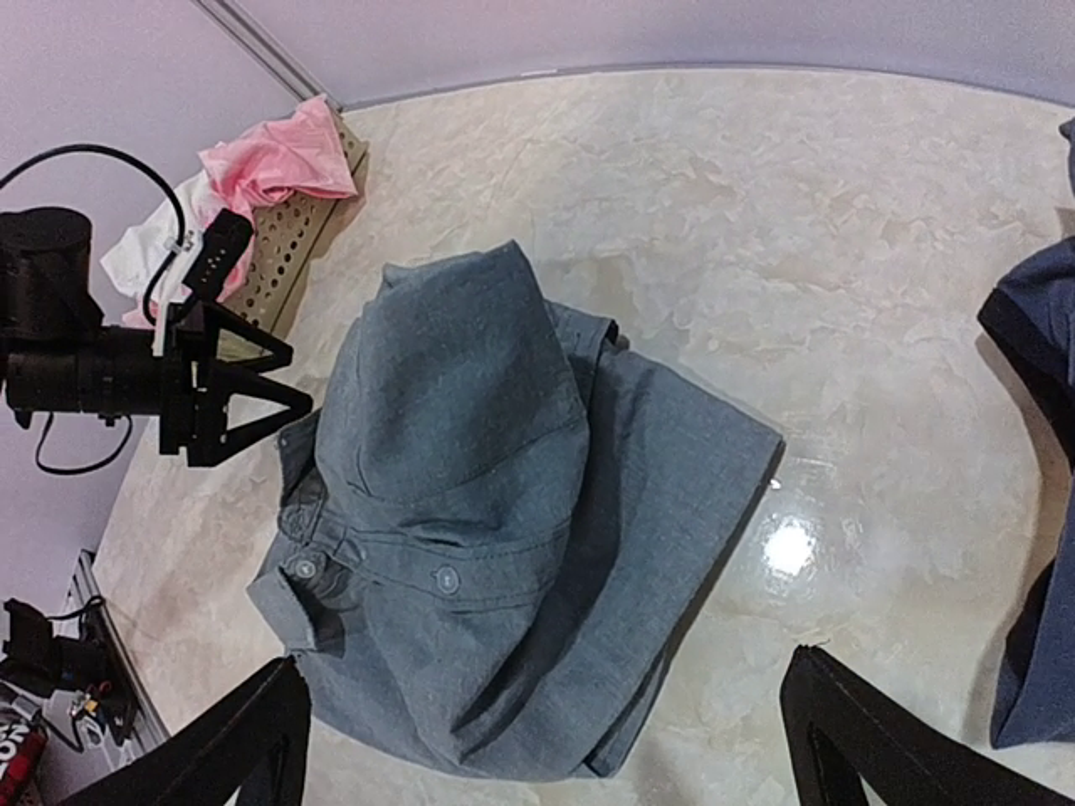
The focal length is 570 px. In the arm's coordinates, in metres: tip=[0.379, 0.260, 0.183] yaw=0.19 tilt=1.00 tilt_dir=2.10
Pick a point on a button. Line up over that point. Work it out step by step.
Button: pixel (445, 575)
Going straight down, the gripper lands at: (727, 672)
Gap right in the picture ~ -0.099 m
Gap up in the picture ~ 0.048 m
Picture right, in the arm's axes = (cos(yaw), sin(yaw)) = (cos(0.19), sin(0.19)) = (0.982, 0.189)
Picture up, in the arm's axes = (-sin(yaw), cos(yaw)) = (-0.189, 0.982)
Move = gap right * picture right + gap up * picture up = -0.099 * (0.982, 0.189) + 0.048 * (-0.189, 0.982) = (-0.106, 0.028) m
New position = tip + move = (0.379, 0.260) + (-0.106, 0.028) = (0.273, 0.288) m
Distance to move = sqrt((-0.106)**2 + 0.028**2) = 0.110 m
Lined up to begin with (within 0.02 m)? 0.110 >= 0.02, so no
